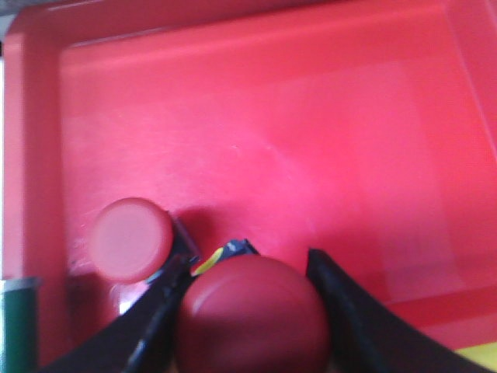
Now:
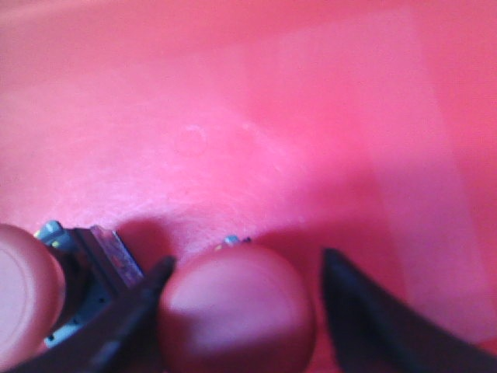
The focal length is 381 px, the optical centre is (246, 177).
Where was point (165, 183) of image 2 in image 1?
[211, 184]
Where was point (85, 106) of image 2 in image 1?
[156, 130]
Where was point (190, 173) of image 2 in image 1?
[229, 178]
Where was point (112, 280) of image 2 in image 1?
[186, 242]
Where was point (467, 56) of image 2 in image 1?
[420, 105]
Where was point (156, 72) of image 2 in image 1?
[206, 108]
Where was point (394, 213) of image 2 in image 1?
[368, 209]
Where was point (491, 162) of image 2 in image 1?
[435, 177]
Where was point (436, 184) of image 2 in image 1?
[396, 191]
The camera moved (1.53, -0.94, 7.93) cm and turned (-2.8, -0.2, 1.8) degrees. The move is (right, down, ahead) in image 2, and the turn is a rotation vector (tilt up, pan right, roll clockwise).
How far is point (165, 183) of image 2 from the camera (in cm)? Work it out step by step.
Match in image 1: (211, 184)
Lens distortion: small
With the camera's turn undone = (211, 184) rotated by (2.8, 0.2, -1.8) degrees = (212, 166)
Disparity in x = 212 - 165 = 47 px
Pixels from centre = 212 - 246 = -34 px
Depth = (focal length · move right - pixels from centre · move ahead) / disparity = (381 · 1.53 - (-34) · 7.93) / 47 = (582.93 - (-269.62)) / 47 = 852.55 / 47 = 18.1 cm
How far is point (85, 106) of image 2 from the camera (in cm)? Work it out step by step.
Match in image 1: (156, 130)
Lens distortion: small
With the camera's turn undone = (156, 130) rotated by (2.8, 0.2, -1.8) degrees = (155, 114)
Disparity in x = 155 - 85 = 70 px
Pixels from centre = 155 - 246 = -91 px
Depth = (focal length · move right - pixels from centre · move ahead) / disparity = (381 · 1.53 - (-91) · 7.93) / 70 = (582.93 - (-721.63)) / 70 = 1304.56 / 70 = 18.6 cm
